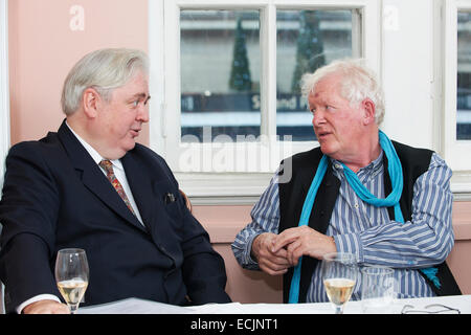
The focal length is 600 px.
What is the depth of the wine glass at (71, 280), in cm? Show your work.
Endpoints: (71, 248), (71, 313)
Real span ≈ 13.9 cm
Span in the image = 313 − 248 = 65 px
Depth = focal length × real span ÷ span in the image = 600 × 13.9 ÷ 65 = 128.3 cm
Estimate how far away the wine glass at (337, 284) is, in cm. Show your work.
Endpoints: (339, 261), (339, 313)
Real span ≈ 10.9 cm
Span in the image = 313 − 261 = 52 px
Depth = focal length × real span ÷ span in the image = 600 × 10.9 ÷ 52 = 125.8 cm
